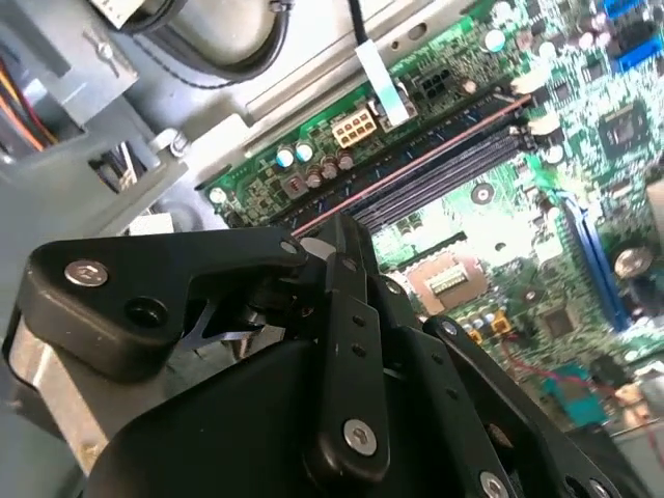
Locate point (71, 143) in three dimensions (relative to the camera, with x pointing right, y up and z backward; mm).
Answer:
(-95, 38, -148)

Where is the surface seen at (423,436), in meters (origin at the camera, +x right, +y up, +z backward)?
(0.017, -0.034, -0.074)

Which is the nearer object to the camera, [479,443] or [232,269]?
[479,443]

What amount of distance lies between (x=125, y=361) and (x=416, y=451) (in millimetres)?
51

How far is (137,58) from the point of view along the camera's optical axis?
195 millimetres

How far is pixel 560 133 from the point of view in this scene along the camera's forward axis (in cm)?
18.3

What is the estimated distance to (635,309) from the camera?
9.37 inches

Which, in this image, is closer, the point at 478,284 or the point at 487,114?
the point at 487,114

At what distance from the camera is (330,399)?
2.60 inches

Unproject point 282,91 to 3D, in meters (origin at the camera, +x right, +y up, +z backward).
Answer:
(-0.024, 0.078, -0.204)

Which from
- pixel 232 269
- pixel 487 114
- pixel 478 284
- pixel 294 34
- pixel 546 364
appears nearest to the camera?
pixel 232 269

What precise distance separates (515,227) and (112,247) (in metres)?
0.205

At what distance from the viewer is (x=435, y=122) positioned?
19.0 cm

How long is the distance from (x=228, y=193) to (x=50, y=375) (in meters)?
0.157

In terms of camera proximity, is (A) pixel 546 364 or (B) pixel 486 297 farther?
(A) pixel 546 364

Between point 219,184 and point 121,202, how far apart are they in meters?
0.063

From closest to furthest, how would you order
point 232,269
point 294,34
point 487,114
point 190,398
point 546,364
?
1. point 190,398
2. point 232,269
3. point 487,114
4. point 294,34
5. point 546,364

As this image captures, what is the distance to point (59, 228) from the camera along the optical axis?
0.406 ft

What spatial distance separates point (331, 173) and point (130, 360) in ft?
0.479

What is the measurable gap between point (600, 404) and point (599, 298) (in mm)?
70

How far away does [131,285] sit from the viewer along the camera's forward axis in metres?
0.072

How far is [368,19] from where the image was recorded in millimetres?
190

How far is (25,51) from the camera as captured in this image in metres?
0.144
